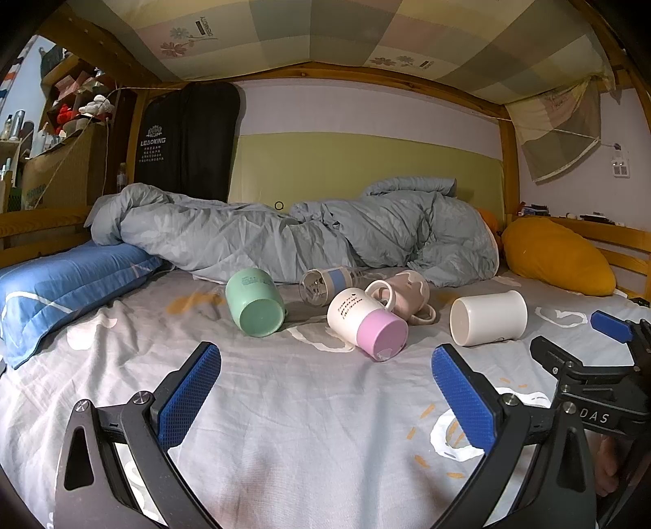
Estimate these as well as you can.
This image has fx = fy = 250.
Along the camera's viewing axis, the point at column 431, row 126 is 1.017 meters out.
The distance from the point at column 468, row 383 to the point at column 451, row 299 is 0.503 meters.
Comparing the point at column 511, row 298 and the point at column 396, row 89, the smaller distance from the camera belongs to the point at column 511, row 298.
